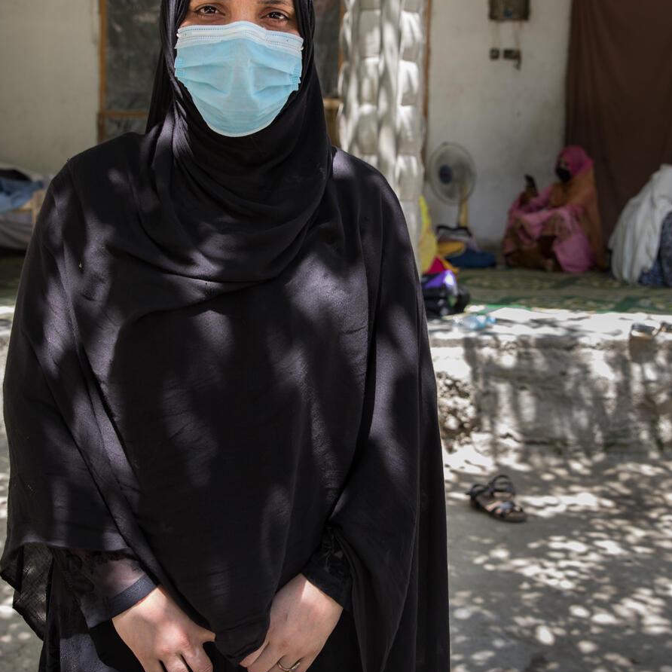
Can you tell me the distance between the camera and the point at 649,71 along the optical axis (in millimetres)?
8744

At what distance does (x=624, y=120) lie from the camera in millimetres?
8802

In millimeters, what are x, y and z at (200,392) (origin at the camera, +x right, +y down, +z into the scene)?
(-185, 77, 1372)

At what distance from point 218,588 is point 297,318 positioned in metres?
0.38

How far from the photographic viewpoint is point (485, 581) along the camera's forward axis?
3.57 meters

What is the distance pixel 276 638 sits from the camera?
138 cm

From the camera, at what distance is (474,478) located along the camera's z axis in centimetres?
467

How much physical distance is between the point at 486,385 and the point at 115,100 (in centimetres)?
528

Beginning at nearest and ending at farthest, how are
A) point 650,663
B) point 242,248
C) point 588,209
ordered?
point 242,248, point 650,663, point 588,209

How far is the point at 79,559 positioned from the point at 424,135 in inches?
318

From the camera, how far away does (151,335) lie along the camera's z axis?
137cm

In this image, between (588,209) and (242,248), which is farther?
(588,209)

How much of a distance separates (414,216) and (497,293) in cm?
177

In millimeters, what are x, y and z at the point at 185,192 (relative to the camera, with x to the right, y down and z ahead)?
(-210, -201, 1404)

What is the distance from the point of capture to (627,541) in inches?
155

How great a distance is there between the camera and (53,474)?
1.34 meters

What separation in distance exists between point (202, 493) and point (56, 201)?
1.49 ft

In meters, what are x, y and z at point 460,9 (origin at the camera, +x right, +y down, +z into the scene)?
(1.10, -2.88, 8.77)

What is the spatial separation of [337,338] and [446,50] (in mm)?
7873

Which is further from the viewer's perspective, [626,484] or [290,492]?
[626,484]

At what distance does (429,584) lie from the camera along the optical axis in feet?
5.39

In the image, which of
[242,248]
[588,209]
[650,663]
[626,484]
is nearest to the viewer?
[242,248]

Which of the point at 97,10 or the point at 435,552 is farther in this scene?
the point at 97,10
